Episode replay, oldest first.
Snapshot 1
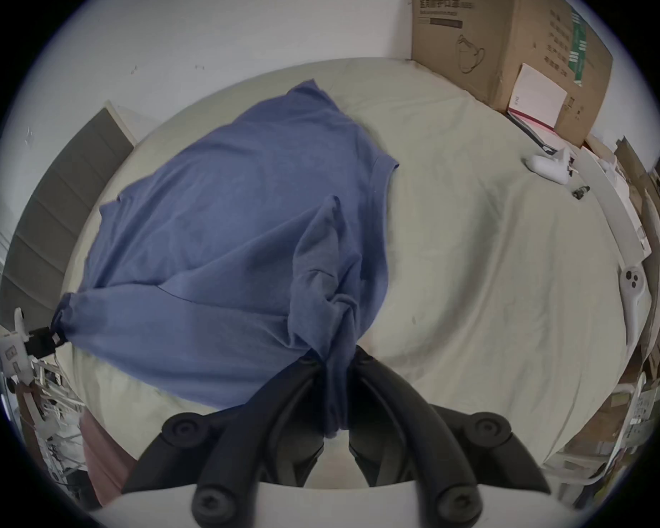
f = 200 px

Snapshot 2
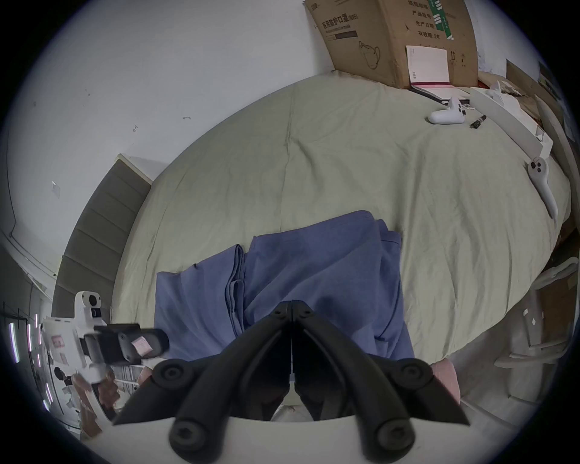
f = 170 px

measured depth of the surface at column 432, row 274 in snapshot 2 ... 14.2 centimeters
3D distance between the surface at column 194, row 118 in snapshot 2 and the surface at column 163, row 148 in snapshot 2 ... 32.1 centimeters
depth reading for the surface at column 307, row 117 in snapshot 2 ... 40.9 centimeters
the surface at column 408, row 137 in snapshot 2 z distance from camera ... 23.9 centimeters
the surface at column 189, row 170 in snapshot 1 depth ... 24.5 centimeters
